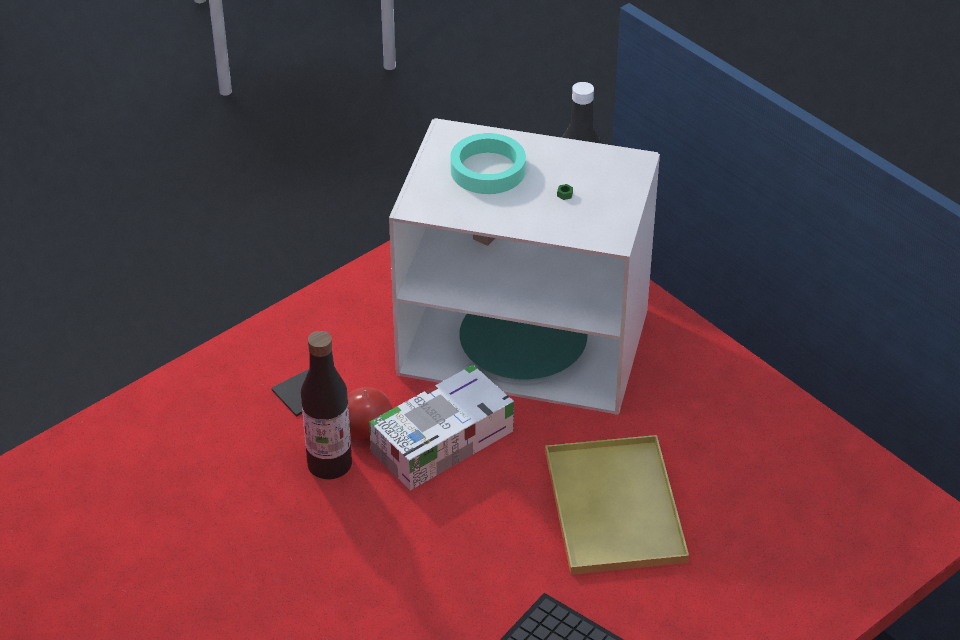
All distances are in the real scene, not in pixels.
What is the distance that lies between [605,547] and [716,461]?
218 millimetres

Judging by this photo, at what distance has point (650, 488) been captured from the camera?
2.547 m

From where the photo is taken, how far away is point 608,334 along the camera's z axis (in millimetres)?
2553

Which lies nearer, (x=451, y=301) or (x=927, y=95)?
(x=451, y=301)

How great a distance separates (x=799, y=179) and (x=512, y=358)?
0.529m

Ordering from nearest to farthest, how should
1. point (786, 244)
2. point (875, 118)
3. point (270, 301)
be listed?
point (786, 244) < point (270, 301) < point (875, 118)

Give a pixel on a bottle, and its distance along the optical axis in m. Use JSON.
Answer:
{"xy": [325, 412], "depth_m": 2.476}

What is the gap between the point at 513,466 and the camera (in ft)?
8.466

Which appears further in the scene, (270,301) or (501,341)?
(270,301)

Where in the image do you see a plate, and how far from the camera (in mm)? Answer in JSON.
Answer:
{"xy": [519, 347], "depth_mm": 2734}

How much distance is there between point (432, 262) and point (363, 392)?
0.690ft

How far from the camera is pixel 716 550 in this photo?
2.474 m

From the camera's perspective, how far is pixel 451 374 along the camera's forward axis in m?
2.700

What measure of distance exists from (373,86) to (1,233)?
908 mm

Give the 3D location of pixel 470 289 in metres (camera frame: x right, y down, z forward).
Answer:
(-0.013, -0.042, 2.618)

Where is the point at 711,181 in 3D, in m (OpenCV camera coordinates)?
(0.366, -0.219, 3.040)

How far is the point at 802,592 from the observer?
2.424 meters

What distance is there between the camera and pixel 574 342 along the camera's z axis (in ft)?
8.954

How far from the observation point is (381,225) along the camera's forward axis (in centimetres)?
400.8
